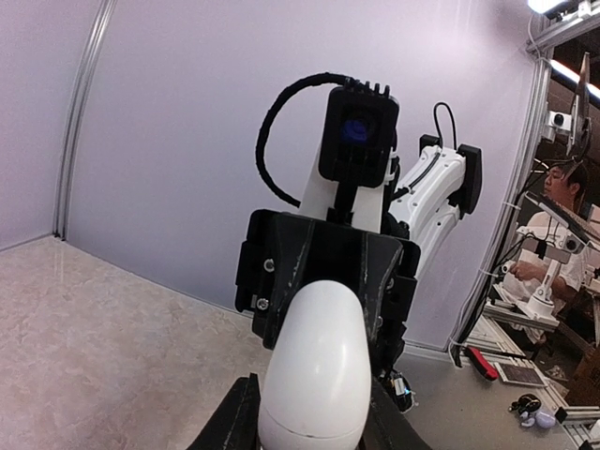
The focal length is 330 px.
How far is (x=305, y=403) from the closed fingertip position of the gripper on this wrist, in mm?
34

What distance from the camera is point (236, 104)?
636 mm

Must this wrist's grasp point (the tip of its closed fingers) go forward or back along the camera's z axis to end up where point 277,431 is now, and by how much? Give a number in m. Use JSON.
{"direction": "back", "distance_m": 0.034}

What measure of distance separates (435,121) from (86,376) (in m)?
0.726

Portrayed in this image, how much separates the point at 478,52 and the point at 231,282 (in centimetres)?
73.1

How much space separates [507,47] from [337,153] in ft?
2.193

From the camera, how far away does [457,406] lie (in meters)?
0.480

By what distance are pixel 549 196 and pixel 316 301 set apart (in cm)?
69.5

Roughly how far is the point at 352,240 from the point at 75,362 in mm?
416

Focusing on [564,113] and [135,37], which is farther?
[135,37]

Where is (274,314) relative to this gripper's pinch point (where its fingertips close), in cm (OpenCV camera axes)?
(-1.0, -2.0, 1.7)

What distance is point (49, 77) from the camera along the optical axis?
53.9cm

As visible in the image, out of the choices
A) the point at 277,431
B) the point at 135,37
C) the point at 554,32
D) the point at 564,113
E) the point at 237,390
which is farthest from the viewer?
the point at 135,37

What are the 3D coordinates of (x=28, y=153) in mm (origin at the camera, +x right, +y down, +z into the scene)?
(-613, -163, 557)

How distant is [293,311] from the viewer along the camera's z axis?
0.093m

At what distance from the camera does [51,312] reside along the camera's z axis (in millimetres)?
418

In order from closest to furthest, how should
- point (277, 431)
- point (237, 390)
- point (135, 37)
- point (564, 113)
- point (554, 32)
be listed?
point (277, 431), point (237, 390), point (554, 32), point (564, 113), point (135, 37)

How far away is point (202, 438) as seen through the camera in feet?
0.204

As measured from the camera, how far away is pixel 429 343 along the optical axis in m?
0.687

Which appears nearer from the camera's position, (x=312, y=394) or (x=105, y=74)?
(x=312, y=394)

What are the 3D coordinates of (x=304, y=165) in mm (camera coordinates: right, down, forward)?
(6, -118, 647)

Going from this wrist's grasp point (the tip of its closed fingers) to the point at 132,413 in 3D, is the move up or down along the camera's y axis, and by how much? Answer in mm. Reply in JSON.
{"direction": "down", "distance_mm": 173}

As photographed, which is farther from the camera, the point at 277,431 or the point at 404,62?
the point at 404,62

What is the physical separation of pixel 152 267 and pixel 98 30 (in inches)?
24.06

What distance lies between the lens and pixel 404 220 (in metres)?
0.340

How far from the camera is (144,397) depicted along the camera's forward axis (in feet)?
1.137

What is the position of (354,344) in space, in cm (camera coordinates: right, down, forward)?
(1.3, 3.0, 7.9)
